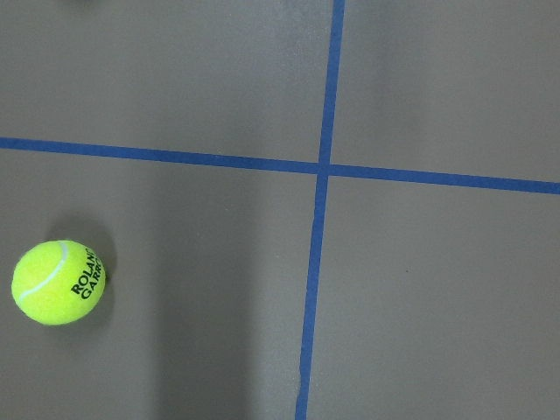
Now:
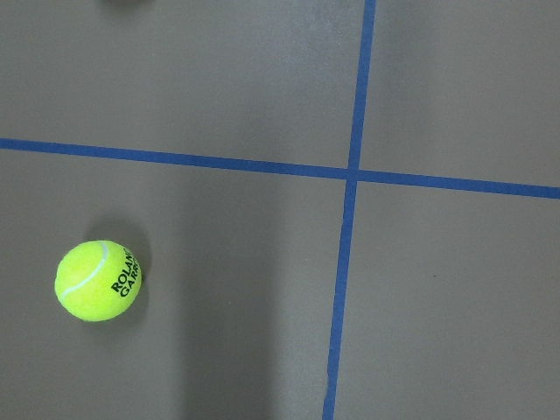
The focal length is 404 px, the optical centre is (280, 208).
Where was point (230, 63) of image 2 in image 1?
[196, 54]
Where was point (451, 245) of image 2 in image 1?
[423, 240]
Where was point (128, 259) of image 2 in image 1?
[89, 259]
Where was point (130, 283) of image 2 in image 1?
[92, 284]
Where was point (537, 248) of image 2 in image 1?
[509, 241]
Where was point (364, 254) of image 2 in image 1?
[336, 250]
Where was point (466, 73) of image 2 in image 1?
[438, 64]
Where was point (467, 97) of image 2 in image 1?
[439, 89]
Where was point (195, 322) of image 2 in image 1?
[163, 323]
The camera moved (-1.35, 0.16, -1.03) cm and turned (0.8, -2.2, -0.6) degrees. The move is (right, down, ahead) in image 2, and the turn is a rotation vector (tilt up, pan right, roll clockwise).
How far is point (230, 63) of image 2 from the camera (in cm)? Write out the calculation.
Match in image 1: (196, 54)
Lens distortion: small
With the camera's turn undone = (196, 54) rotated by (-0.8, 2.2, 0.6) degrees = (214, 61)
Disparity in x = 214 - 230 = -16 px
Pixels from centre = 214 - 280 = -66 px
Depth = (focal length * move right - pixels from centre * move ahead) / disparity = (404 * (-1.35) - (-66) * (-1.03)) / (-16) = (-545.4 - 67.98) / (-16) = -613.38 / (-16) = 38.3 cm
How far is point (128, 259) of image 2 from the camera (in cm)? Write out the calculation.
Match in image 1: (89, 259)
Lens distortion: small
With the camera's turn undone = (89, 259) rotated by (-0.8, 2.2, 0.6) degrees = (107, 262)
Disparity in x = 107 - 128 = -21 px
Pixels from centre = 107 - 280 = -173 px
Depth = (focal length * move right - pixels from centre * move ahead) / disparity = (404 * (-1.35) - (-173) * (-1.03)) / (-21) = (-545.4 - 178.19) / (-21) = -723.59 / (-21) = 34.5 cm
